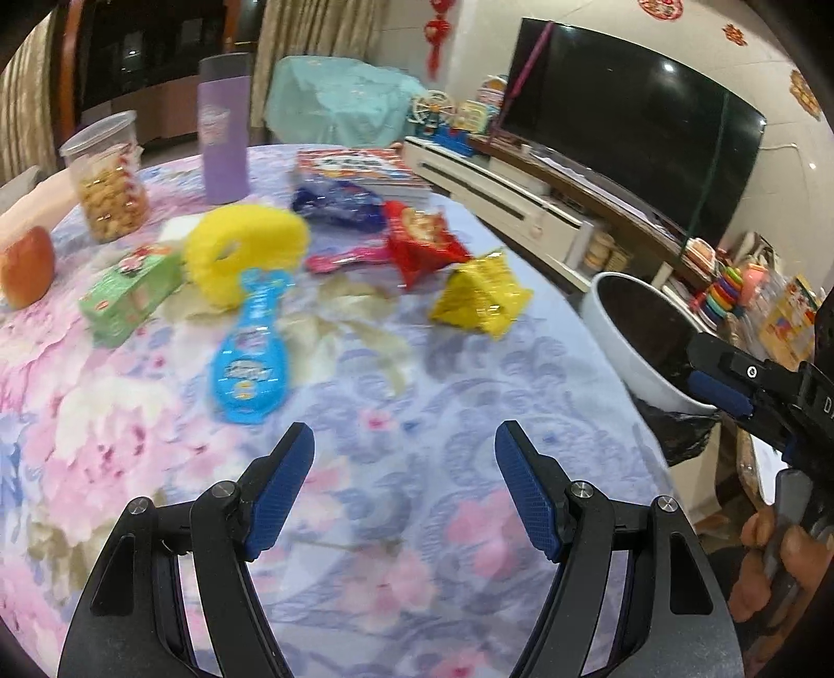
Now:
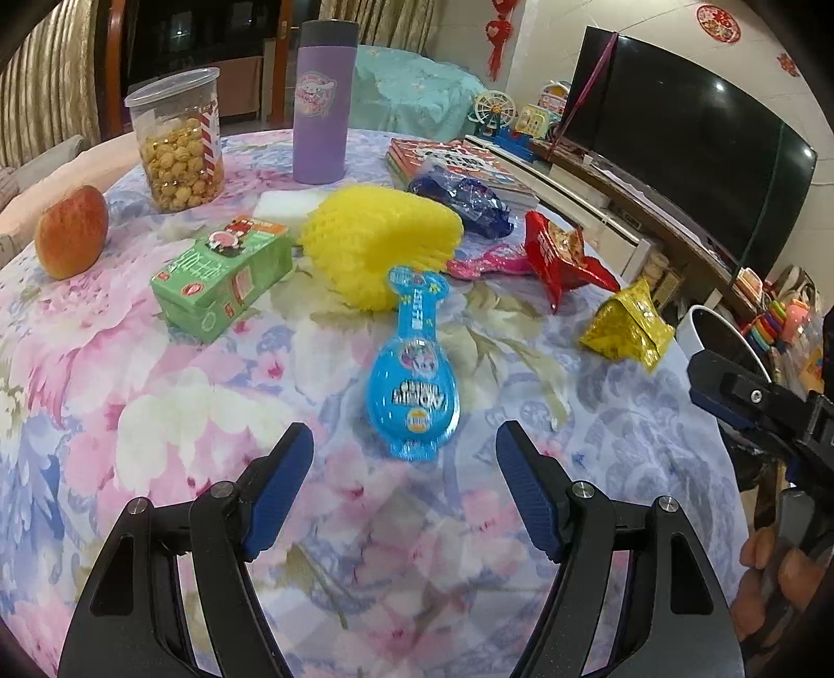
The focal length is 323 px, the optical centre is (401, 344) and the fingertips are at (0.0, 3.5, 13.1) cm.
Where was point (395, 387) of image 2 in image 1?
[227, 365]
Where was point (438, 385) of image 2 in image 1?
[266, 362]
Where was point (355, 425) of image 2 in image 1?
[208, 399]
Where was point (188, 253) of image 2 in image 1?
[105, 277]
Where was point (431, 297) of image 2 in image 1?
[276, 290]
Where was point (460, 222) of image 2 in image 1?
[302, 224]
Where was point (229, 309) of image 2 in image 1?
[133, 318]
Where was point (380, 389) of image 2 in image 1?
[219, 368]
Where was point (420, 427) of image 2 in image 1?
[246, 396]
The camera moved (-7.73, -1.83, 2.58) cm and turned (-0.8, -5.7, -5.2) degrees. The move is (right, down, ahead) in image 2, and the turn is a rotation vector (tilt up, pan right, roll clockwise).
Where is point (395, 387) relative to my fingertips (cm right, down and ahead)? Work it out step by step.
Match in image 1: (227, 365)
Lens distortion: too large to triangulate
Depth by eye ≈ 14.5 cm
Right of the camera = (x - centre x) × depth / focal length = (395 - 401) × 14.5 / 323 = -0.3 cm
Down from the camera = (y - centre y) × depth / focal length = (387 - 344) × 14.5 / 323 = 1.9 cm
Offset = (right, down, depth) - fingertips = (-0.3, 1.9, 14.5) - (0.0, 3.5, 13.1) = (-0.3, -1.6, 1.4) cm
If I closed now, would that point be between the fingertips? no
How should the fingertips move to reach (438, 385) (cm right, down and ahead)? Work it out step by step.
Match in image 1: (266, 362)
Lens distortion: too large to triangulate
Depth by eye ≈ 15.0 cm
Right of the camera = (x - centre x) × depth / focal length = (438 - 401) × 15.0 / 323 = 1.7 cm
Down from the camera = (y - centre y) × depth / focal length = (385 - 344) × 15.0 / 323 = 1.9 cm
Offset = (right, down, depth) - fingertips = (1.7, 1.9, 15.0) - (0.0, 3.5, 13.1) = (1.7, -1.6, 1.9) cm
If I closed now, would that point be between the fingertips? no
